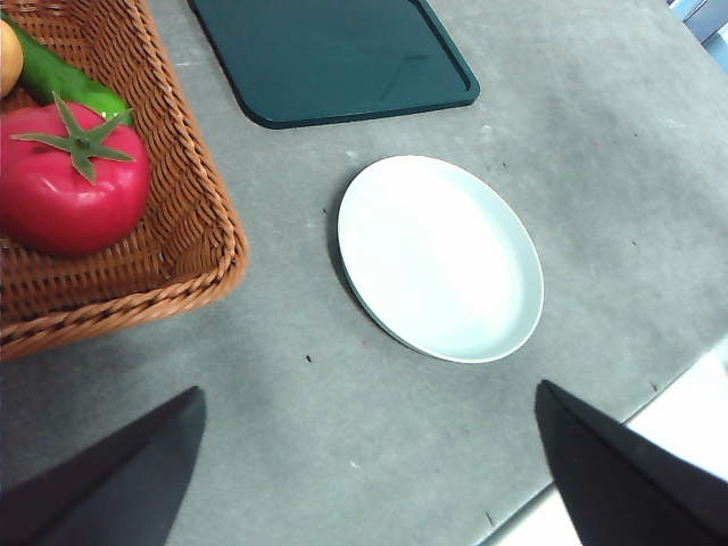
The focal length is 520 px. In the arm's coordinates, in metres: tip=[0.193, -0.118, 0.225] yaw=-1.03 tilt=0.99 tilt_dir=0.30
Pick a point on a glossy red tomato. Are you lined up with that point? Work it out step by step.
Glossy red tomato: at (68, 188)
Going straight down, the gripper lands at: (242, 525)
Offset right in the image ~ -0.115 m
Offset up in the image ~ 0.131 m
Image right, in the arm's axes = (cos(yaw), sin(yaw)) = (cos(-1.03), sin(-1.03)) = (0.515, -0.857)
Image up, in the arm's axes = (-sin(yaw), cos(yaw)) = (0.857, 0.515)
Move = offset right * image right + offset up * image up = -0.115 * (0.515, -0.857) + 0.131 * (0.857, 0.515) = (0.053, 0.166) m
Goal = tip + move = (0.193, -0.118) + (0.053, 0.166) = (0.246, 0.048) m
Distance to move = sqrt(0.053**2 + 0.166**2) = 0.174 m
Lined up (within 0.02 m)? 0.174 >= 0.02, so no
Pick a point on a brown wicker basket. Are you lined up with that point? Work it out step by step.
Brown wicker basket: at (199, 243)
Going straight down, the gripper lands at: (242, 525)
Offset right in the image ~ -0.052 m
Offset up in the image ~ 0.139 m
Image right, in the arm's axes = (cos(yaw), sin(yaw)) = (cos(-1.03), sin(-1.03)) = (0.515, -0.857)
Image up, in the arm's axes = (-sin(yaw), cos(yaw)) = (0.857, 0.515)
Move = offset right * image right + offset up * image up = -0.052 * (0.515, -0.857) + 0.139 * (0.857, 0.515) = (0.092, 0.116) m
Goal = tip + move = (0.193, -0.118) + (0.092, 0.116) = (0.285, -0.002) m
Distance to move = sqrt(0.092**2 + 0.116**2) = 0.148 m
Lined up (within 0.02 m)? 0.148 >= 0.02, so no
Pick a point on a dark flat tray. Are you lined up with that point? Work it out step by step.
Dark flat tray: at (331, 58)
Going straight down, the gripper lands at: (242, 525)
Offset right in the image ~ 0.024 m
Offset up in the image ~ 0.393 m
Image right, in the arm's axes = (cos(yaw), sin(yaw)) = (cos(-1.03), sin(-1.03)) = (0.515, -0.857)
Image up, in the arm's axes = (-sin(yaw), cos(yaw)) = (0.857, 0.515)
Move = offset right * image right + offset up * image up = 0.024 * (0.515, -0.857) + 0.393 * (0.857, 0.515) = (0.349, 0.182) m
Goal = tip + move = (0.193, -0.118) + (0.349, 0.182) = (0.542, 0.064) m
Distance to move = sqrt(0.349**2 + 0.182**2) = 0.394 m
Lined up (within 0.02 m)? 0.394 >= 0.02, so no
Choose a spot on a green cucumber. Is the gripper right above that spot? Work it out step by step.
Green cucumber: at (63, 80)
Going straight down, the gripper lands at: (242, 525)
Offset right in the image ~ -0.152 m
Offset up in the image ~ 0.235 m
Image right, in the arm's axes = (cos(yaw), sin(yaw)) = (cos(-1.03), sin(-1.03)) = (0.515, -0.857)
Image up, in the arm's axes = (-sin(yaw), cos(yaw)) = (0.857, 0.515)
Move = offset right * image right + offset up * image up = -0.152 * (0.515, -0.857) + 0.235 * (0.857, 0.515) = (0.123, 0.251) m
Goal = tip + move = (0.193, -0.118) + (0.123, 0.251) = (0.316, 0.133) m
Distance to move = sqrt(0.123**2 + 0.251**2) = 0.280 m
Lined up (within 0.02 m)? 0.280 >= 0.02, so no
